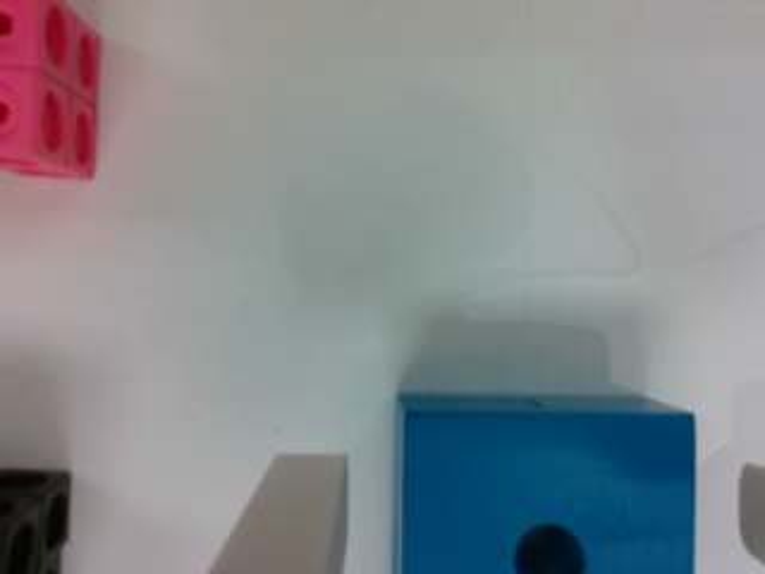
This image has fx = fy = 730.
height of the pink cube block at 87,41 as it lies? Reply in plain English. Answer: I'd say 16mm.
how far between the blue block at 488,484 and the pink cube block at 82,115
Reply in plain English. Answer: My estimate is 137mm.
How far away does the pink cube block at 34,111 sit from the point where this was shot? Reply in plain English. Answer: The pink cube block at 34,111 sits about 162mm away.
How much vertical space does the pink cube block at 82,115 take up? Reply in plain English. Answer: It's 16mm tall.
